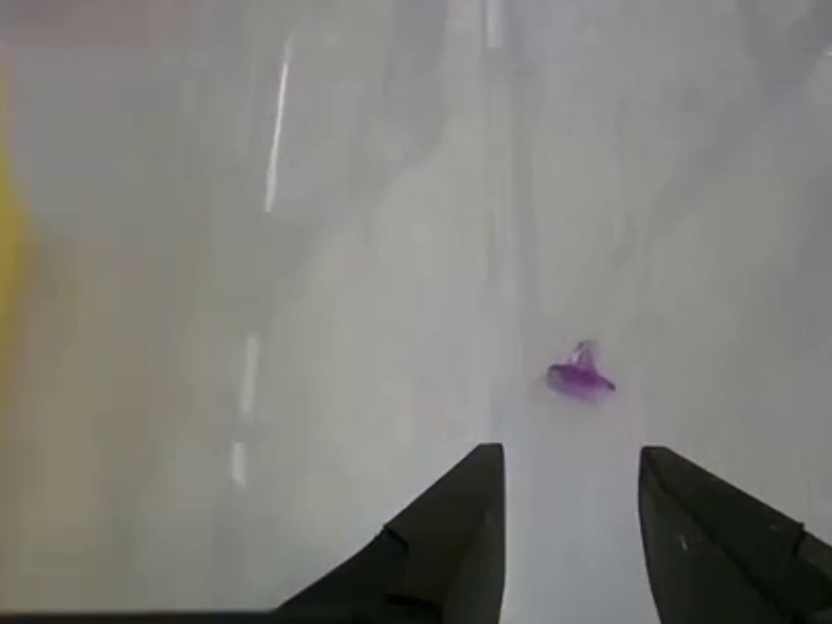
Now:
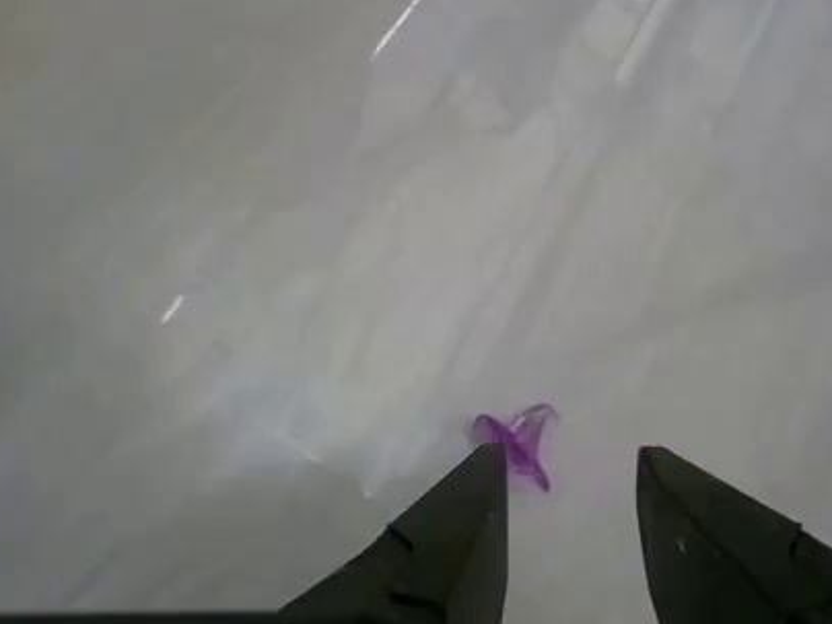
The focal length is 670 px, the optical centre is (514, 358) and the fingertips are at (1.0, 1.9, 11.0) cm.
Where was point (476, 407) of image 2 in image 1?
[540, 359]
